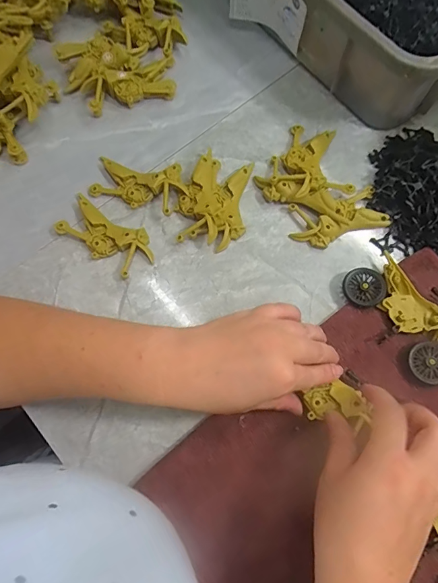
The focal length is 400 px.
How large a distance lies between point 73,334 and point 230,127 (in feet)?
0.964

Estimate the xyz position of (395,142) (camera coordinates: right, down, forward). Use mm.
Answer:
(192, -162, 430)

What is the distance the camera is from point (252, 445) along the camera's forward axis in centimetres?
32.3

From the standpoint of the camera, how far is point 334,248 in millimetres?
393

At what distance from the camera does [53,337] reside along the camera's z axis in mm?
272

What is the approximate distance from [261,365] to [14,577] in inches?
6.72

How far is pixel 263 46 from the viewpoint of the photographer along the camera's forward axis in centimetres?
48.4

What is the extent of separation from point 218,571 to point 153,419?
12.0cm

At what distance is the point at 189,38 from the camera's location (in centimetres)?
49.0

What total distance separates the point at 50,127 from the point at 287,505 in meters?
0.437

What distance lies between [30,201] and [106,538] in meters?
0.324

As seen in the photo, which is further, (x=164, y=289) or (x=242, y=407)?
(x=164, y=289)

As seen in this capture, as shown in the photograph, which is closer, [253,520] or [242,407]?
[242,407]

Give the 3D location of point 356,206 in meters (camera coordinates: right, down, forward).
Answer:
(0.139, -0.087, 0.403)

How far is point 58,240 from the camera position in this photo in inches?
15.43

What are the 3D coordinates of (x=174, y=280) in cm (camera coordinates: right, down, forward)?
(-4.3, -1.1, 37.8)

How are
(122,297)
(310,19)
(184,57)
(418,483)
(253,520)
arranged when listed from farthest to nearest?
(184,57) > (310,19) > (122,297) > (253,520) > (418,483)

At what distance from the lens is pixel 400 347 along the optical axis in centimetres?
35.0

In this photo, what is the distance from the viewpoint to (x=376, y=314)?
361 mm

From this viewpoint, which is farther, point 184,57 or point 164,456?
point 184,57

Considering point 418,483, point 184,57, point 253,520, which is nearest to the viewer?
point 418,483

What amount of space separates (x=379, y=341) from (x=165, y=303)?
19.7 cm

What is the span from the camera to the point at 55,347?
270 millimetres
